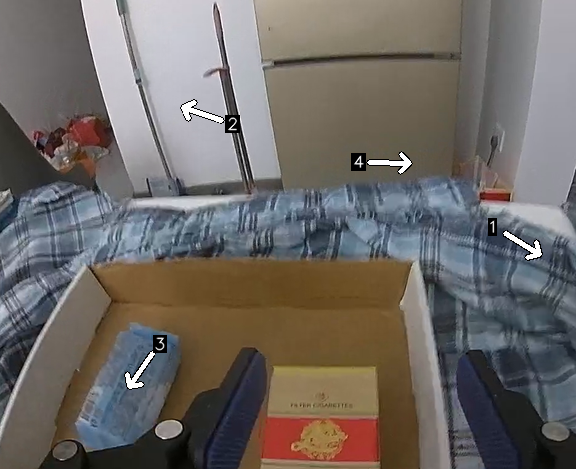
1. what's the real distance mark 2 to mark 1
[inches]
About 63.4 inches.
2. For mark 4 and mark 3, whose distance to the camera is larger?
Mark 4.
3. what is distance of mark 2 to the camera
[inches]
Somewhere near 62.1 inches.
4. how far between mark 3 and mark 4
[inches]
Straight line: 39.6 inches.
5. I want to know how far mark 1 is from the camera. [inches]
Mark 1 sits about 8.6 inches away.
